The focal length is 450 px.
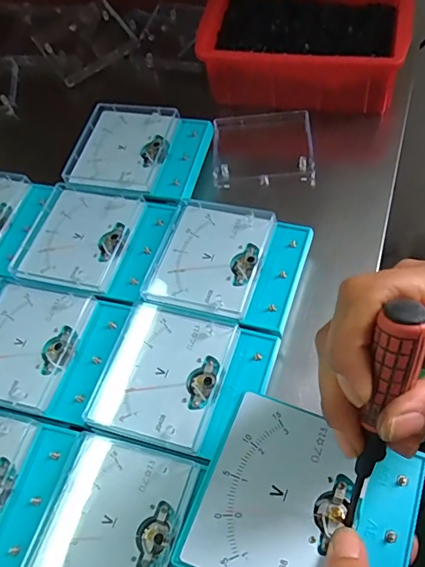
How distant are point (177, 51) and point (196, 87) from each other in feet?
0.27

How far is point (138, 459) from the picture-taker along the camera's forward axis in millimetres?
295

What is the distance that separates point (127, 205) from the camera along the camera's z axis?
0.42 meters

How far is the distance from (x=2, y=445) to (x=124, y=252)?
17.2cm

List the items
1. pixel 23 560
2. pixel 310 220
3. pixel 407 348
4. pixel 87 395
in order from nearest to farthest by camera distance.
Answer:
pixel 407 348
pixel 23 560
pixel 87 395
pixel 310 220

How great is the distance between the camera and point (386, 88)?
0.44 meters

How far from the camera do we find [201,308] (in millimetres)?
346

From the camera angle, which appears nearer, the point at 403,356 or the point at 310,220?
the point at 403,356

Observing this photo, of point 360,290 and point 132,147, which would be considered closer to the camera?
point 360,290

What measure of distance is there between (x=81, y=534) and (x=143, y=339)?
0.14 m

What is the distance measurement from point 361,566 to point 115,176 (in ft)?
1.21

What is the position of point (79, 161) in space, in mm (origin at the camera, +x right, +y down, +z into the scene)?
(-118, -108, 452)

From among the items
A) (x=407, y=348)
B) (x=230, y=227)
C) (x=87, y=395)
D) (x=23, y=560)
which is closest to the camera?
(x=407, y=348)

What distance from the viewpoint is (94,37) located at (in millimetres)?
600

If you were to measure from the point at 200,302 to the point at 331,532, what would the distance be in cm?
19.1

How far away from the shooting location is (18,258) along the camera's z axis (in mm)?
409

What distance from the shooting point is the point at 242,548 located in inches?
8.17

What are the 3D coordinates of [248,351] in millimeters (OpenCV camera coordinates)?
(27, 51, 327)

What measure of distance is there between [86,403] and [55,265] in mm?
125

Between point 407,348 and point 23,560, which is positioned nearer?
point 407,348

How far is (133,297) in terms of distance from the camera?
14.47 inches

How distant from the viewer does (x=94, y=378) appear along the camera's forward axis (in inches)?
13.33

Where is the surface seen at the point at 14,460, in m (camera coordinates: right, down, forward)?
(-0.134, 0.122, 0.315)
